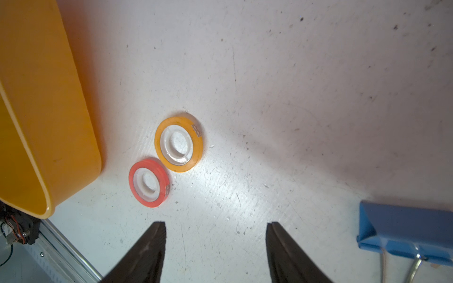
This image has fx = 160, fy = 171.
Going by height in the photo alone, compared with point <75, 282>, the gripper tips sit higher.
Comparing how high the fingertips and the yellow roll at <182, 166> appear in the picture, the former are lower.
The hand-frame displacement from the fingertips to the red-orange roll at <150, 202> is 8.6cm left, 5.8cm down and 7.6cm forward.
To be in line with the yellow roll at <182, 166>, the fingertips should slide 4.1cm left.
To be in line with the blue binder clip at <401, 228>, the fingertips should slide 11.7cm right.
